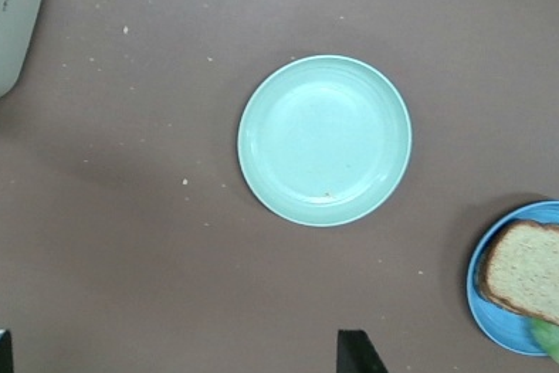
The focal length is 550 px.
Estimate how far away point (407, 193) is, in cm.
66.1
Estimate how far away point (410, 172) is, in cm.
65.7
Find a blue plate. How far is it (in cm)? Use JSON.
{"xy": [505, 326], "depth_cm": 68.5}
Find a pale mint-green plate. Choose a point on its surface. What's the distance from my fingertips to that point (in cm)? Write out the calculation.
Where the fingertips would meet: at (177, 341), depth ≈ 16.4 cm
Pale mint-green plate: at (325, 131), depth ≈ 63.7 cm
Ahead = object depth - fingertip depth = 63.7 - 16.4 = 47.3 cm
Right of the fingertips ≈ 14.2 cm
Down from the fingertips ≈ -6.5 cm
Distance = sqrt(ahead^2 + right^2 + down^2) = sqrt(47.3^2 + 14.2^2 + (-6.5)^2) = 49.8 cm
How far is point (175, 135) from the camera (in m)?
0.641
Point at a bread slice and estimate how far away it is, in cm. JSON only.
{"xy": [545, 273], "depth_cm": 62.7}
